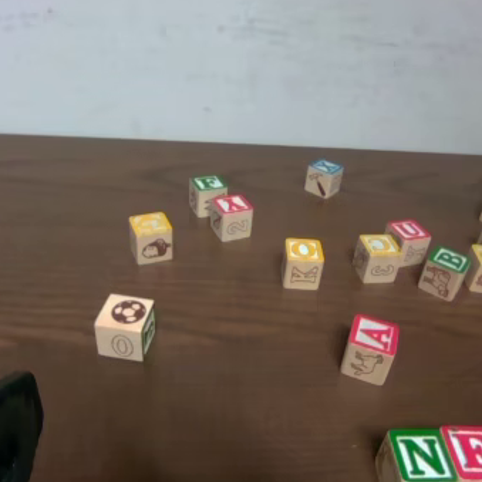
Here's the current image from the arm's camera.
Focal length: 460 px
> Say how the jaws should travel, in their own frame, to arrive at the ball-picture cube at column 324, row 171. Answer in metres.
right by 0.069 m; down by 0.085 m; forward by 0.407 m
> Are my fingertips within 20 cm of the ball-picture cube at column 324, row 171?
nope
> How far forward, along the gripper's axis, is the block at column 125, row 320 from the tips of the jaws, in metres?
0.164 m
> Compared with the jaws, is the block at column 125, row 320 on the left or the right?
left
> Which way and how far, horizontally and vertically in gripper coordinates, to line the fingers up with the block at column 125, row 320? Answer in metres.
left by 0.084 m; down by 0.102 m
